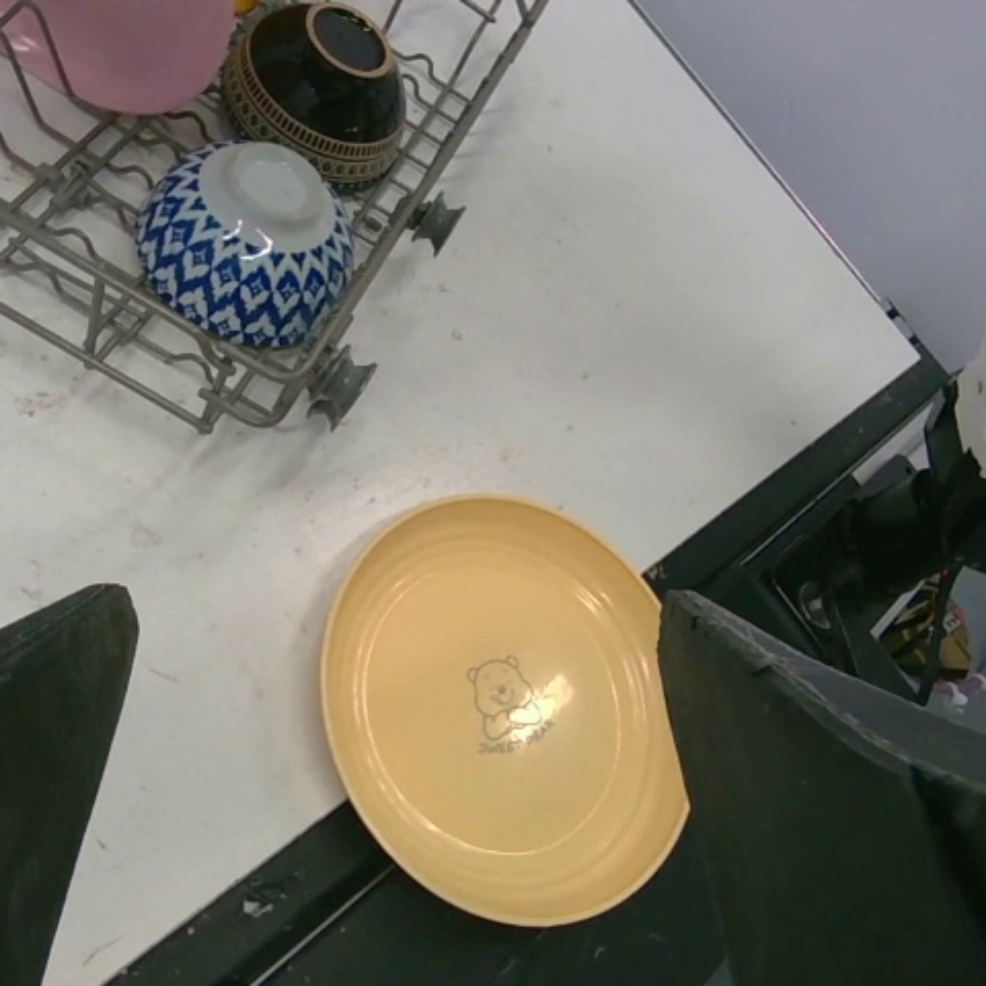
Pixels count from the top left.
> Should the camera pan left to bring the pink plate at pixel (142, 50) to the centre of the shot?
Yes
> Suppose another picture is butted against this photo's right edge. Is the blue-white bowl at pixel (245, 224) nearer that shared border than the opposite edge?
No
